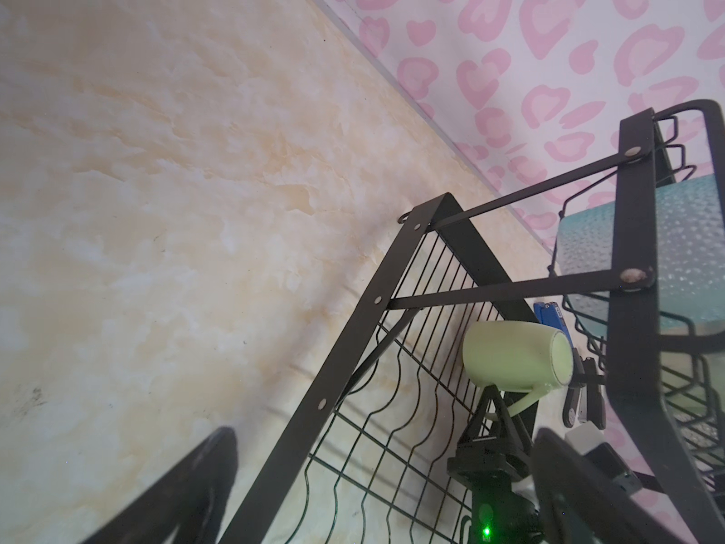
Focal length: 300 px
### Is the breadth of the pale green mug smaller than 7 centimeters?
No

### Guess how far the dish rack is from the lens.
Looks like 28.7 centimeters.

